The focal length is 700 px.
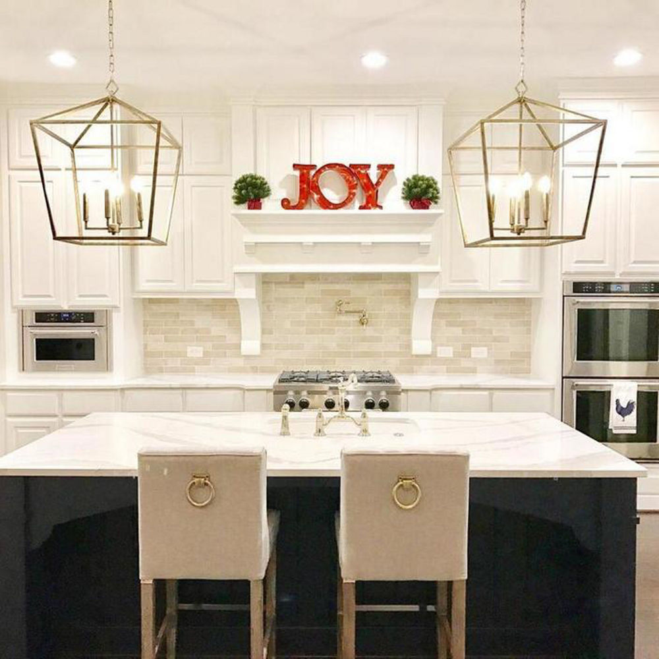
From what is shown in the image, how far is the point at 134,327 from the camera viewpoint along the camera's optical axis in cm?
518

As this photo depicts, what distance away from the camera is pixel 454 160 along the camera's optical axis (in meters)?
5.01

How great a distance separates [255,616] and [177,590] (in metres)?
0.56

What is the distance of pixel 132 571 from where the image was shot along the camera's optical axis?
275cm

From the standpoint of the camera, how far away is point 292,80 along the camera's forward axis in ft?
15.6

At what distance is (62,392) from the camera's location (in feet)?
15.9

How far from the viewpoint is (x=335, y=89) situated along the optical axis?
16.1ft

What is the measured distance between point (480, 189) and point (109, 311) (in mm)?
2780

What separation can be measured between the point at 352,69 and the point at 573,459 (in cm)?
300

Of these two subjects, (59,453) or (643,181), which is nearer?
(59,453)

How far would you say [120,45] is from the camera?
13.3 ft

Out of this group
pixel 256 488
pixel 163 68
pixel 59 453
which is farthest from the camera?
pixel 163 68

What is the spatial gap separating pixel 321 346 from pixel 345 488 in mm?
3242

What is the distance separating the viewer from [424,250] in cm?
498

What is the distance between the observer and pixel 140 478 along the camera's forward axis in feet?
7.22

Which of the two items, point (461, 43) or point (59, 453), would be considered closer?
point (59, 453)

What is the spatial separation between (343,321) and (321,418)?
2449 millimetres

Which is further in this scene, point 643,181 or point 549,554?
point 643,181

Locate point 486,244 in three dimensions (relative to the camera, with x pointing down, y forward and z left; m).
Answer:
(-0.32, 2.60, -0.58)

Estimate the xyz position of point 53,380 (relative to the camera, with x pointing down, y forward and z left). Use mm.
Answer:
(359, 4938, 1945)

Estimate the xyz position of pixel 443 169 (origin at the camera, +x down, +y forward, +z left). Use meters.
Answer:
(-1.16, 5.09, -0.82)

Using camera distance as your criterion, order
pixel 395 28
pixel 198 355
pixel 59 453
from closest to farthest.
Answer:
pixel 59 453 → pixel 395 28 → pixel 198 355

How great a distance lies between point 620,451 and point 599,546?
2416 mm
